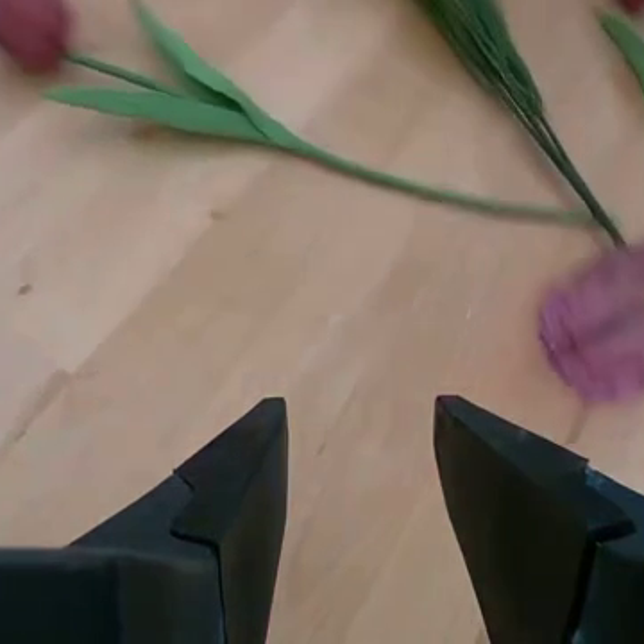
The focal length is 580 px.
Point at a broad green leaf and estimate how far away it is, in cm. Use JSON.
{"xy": [188, 115], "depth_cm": 26.6}
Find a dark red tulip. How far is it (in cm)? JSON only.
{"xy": [25, 25], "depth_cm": 24.4}
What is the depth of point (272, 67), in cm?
30.0
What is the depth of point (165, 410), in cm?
23.2
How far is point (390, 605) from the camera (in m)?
0.230
